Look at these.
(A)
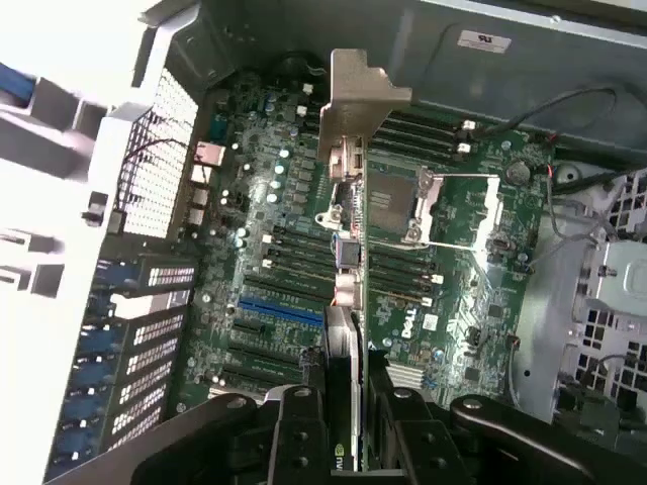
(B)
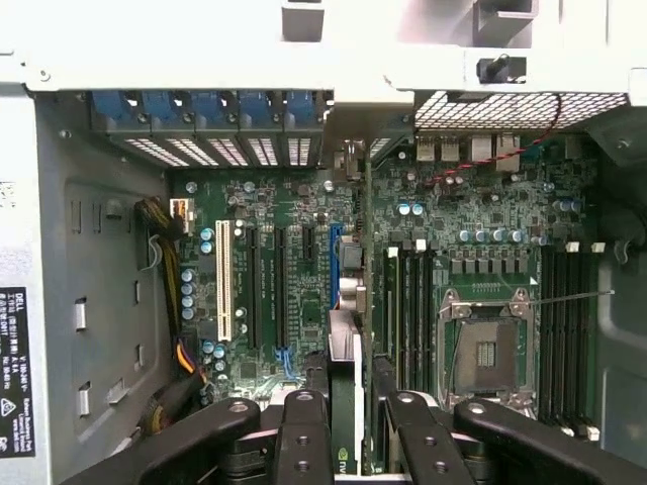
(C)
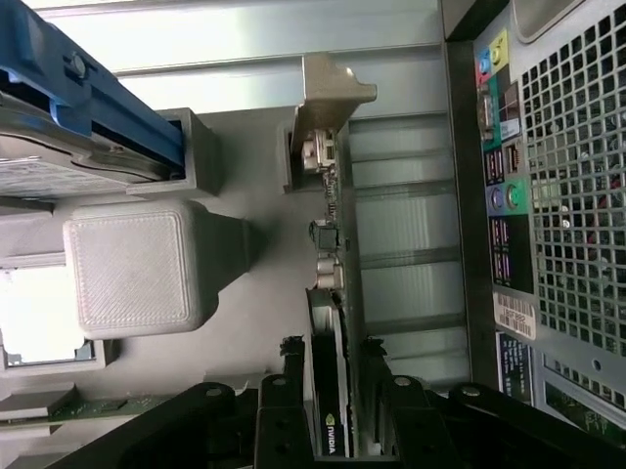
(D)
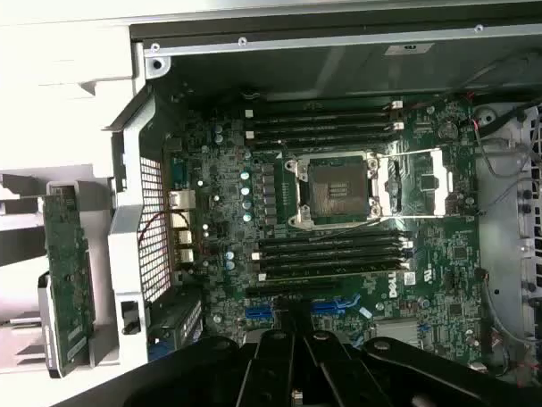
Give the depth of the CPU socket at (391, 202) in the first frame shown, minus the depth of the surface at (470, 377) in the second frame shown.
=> 48 mm
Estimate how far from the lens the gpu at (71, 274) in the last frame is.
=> about 317 mm
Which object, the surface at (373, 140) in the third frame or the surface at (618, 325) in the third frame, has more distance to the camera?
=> the surface at (373, 140) in the third frame
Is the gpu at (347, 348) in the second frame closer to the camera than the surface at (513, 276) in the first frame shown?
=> yes
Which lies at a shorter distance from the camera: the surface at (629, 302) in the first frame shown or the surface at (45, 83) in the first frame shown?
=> the surface at (629, 302) in the first frame shown
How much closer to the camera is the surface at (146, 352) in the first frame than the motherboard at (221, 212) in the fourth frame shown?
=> 66 mm
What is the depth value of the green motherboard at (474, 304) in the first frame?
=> about 349 mm
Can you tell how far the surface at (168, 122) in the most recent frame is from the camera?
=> about 271 mm
